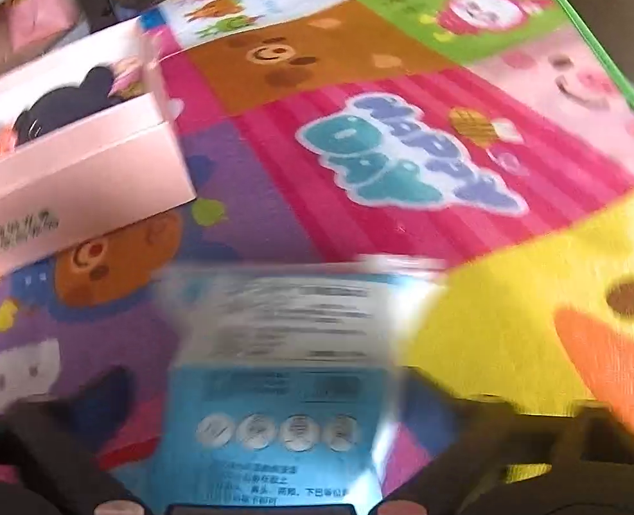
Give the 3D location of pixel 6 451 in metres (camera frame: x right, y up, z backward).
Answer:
(-0.055, -0.036, -0.068)

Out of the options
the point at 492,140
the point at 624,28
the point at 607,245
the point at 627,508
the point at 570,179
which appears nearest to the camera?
the point at 627,508

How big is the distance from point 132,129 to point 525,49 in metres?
0.345

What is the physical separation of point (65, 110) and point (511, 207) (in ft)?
0.785

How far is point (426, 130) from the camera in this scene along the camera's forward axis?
29.2cm

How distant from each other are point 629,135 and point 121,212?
1.085 ft

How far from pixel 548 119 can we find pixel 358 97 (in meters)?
0.138

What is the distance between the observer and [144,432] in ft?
0.542

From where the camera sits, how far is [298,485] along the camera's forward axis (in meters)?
0.108

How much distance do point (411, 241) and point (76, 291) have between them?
0.169m

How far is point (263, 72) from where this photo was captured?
0.374m

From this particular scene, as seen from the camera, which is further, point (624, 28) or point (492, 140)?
point (624, 28)

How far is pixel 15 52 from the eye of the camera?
1.774m

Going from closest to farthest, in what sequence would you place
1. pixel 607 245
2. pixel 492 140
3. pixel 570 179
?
1. pixel 607 245
2. pixel 570 179
3. pixel 492 140

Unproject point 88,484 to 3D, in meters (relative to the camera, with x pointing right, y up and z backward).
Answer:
(-0.033, -0.034, -0.058)

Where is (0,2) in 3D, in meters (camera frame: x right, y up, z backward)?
(-1.262, 1.064, -1.431)

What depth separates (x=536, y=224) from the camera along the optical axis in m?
0.222

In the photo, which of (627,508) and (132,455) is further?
(132,455)

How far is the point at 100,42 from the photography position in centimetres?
34.6

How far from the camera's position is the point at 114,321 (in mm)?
207

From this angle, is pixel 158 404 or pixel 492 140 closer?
pixel 158 404

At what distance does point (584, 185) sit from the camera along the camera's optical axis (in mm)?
244

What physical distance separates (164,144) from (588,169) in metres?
0.246
